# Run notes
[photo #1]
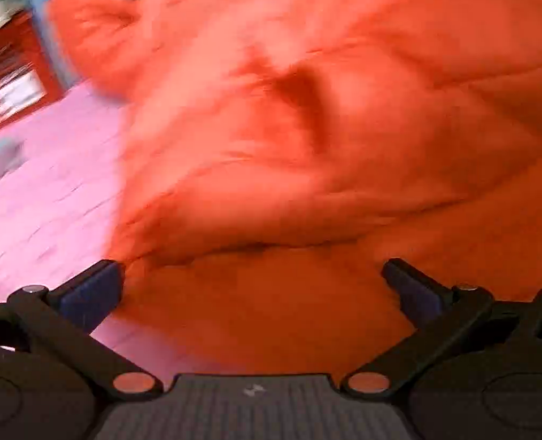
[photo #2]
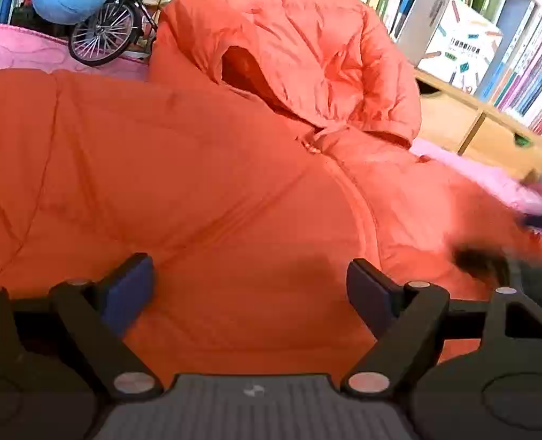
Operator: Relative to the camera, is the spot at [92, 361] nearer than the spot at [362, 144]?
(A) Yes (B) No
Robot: A
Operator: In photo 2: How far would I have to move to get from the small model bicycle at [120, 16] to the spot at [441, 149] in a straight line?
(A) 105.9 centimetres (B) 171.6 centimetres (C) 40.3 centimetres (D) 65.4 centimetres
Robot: C
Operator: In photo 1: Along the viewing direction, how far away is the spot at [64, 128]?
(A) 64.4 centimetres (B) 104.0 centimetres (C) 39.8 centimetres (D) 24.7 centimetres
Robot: C
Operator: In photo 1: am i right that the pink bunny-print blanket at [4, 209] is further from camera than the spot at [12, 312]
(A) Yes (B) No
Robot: A
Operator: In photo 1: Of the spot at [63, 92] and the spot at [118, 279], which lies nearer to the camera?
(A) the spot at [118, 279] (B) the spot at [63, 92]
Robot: A
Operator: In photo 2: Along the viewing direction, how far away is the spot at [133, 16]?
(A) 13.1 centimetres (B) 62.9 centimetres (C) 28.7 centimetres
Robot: C
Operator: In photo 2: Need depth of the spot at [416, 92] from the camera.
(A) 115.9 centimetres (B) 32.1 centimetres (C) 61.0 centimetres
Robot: B
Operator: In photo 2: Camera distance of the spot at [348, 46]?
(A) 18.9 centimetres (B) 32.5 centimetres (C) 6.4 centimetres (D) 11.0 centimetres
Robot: B
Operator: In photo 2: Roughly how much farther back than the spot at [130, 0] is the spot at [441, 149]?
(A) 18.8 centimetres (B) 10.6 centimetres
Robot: A
